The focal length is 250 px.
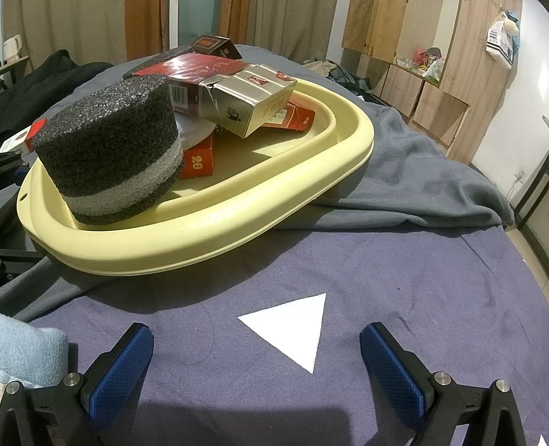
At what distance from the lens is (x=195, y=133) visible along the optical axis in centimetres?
13.1

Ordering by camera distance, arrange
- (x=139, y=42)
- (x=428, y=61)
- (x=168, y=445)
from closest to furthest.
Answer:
(x=168, y=445), (x=139, y=42), (x=428, y=61)

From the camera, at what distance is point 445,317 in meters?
0.111

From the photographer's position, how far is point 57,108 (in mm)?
290

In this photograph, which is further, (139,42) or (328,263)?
(139,42)

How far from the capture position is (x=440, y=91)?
1.003 meters

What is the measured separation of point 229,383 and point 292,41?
114.0 centimetres

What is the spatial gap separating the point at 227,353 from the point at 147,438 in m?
0.050

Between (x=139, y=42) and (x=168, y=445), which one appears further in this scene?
(x=139, y=42)

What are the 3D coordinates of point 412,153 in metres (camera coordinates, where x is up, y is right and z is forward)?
(0.063, 0.123, 0.194)

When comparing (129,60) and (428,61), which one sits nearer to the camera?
(129,60)

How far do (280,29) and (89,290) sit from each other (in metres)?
1.074

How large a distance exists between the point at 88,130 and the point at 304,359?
0.120m

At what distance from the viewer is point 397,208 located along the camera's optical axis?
15.3 cm

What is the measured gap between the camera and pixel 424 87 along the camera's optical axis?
1080 mm

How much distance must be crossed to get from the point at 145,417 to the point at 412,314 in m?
0.133

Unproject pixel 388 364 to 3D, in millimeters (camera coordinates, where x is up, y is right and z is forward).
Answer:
(-50, 43, 74)

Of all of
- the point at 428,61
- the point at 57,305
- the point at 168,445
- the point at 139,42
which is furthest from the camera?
the point at 428,61

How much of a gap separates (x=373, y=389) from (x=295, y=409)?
0.035m

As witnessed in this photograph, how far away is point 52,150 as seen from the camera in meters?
0.062

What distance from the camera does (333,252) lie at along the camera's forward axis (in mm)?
135

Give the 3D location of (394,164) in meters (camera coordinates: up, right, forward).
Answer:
(0.047, 0.094, 0.178)

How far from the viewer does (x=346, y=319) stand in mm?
108
